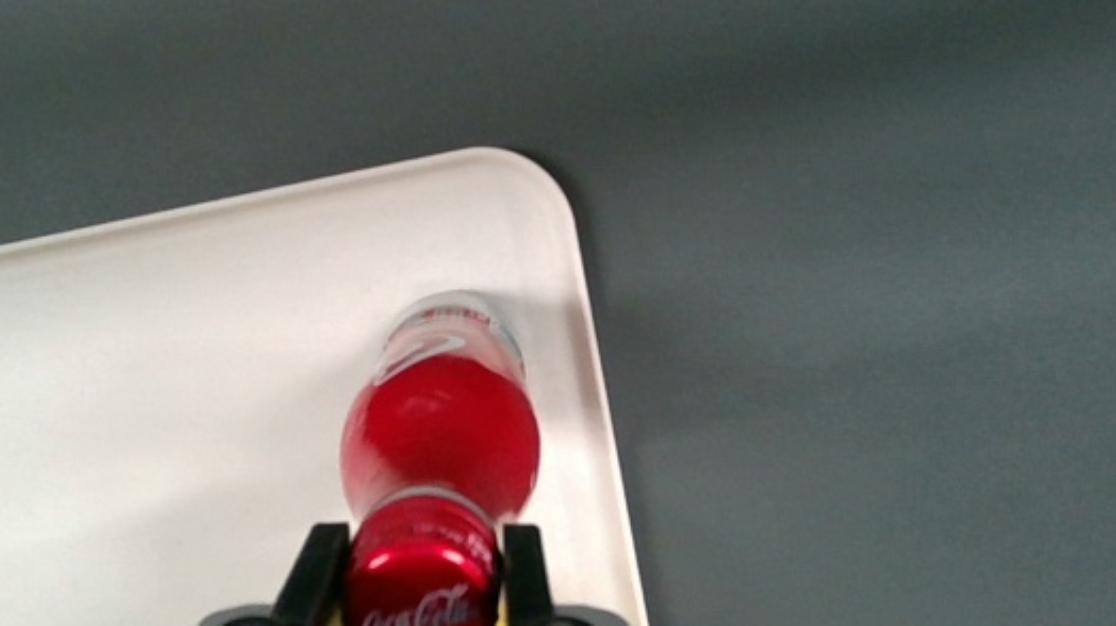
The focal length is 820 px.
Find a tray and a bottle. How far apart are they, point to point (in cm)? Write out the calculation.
Tray: pixel (45, 441), depth ≈ 32.6 cm
Bottle: pixel (439, 435), depth ≈ 17.5 cm
Gap in the image plane ≈ 16.5 cm
Depth gap = 32.6 - 17.5 = 15.1 cm
Straight-line distance = sqrt(gap in the image plane^2 + depth gap^2) = sqrt(16.5^2 + 15.1^2) = 22.4 cm
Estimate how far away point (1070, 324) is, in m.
0.304
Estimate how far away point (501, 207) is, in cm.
30.9
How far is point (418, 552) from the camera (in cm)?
13.0
